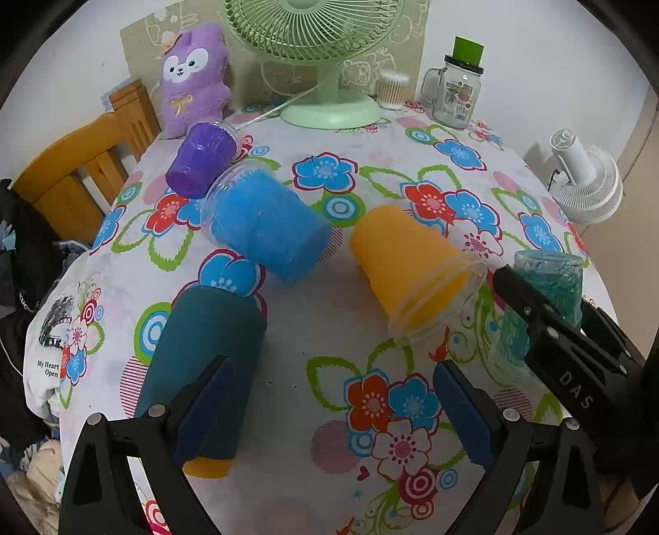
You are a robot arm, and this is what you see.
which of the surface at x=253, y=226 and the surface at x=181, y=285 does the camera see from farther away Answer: the surface at x=181, y=285
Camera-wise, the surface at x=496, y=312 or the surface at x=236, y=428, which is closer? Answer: the surface at x=236, y=428
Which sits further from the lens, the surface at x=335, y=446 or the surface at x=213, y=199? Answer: the surface at x=213, y=199
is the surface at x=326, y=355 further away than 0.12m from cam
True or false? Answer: true
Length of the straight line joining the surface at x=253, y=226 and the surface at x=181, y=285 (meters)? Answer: 0.097m
